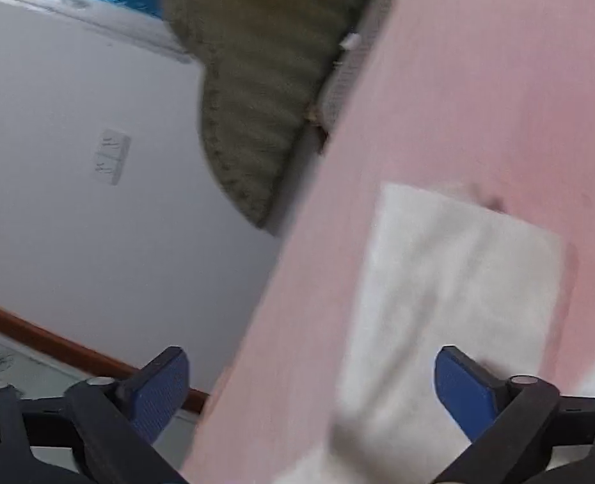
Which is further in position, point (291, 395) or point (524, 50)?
point (291, 395)

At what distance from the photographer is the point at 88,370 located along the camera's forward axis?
1.594 metres

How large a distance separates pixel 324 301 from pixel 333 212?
0.109m

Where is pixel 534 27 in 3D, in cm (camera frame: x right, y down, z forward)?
(11.7, -10.7, 19.8)

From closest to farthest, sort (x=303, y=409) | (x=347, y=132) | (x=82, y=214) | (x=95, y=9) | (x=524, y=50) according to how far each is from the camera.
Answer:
(x=524, y=50) → (x=303, y=409) → (x=347, y=132) → (x=95, y=9) → (x=82, y=214)

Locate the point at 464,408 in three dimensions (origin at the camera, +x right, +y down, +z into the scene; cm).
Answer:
(3.8, 3.8, 10.0)

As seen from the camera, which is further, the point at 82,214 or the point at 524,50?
the point at 82,214

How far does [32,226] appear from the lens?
146.0 centimetres

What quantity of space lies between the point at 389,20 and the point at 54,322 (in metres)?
1.579

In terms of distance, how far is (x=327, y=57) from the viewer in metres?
1.209

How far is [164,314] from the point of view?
1.572 meters

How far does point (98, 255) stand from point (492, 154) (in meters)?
1.499

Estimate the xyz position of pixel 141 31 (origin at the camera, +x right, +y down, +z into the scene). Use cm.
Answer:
(-45.8, -61.4, 124.1)

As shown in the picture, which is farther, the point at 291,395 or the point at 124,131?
the point at 124,131

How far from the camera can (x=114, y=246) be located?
1.484 m

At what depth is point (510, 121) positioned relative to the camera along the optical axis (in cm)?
19.9

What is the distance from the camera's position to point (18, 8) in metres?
1.194

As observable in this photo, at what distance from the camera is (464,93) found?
0.260 meters

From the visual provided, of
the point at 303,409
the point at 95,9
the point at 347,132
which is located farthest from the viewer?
the point at 95,9

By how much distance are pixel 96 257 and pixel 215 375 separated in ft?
1.944

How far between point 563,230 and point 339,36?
1.177 meters

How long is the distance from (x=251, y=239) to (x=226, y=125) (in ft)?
1.183

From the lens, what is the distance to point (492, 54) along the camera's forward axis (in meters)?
0.239
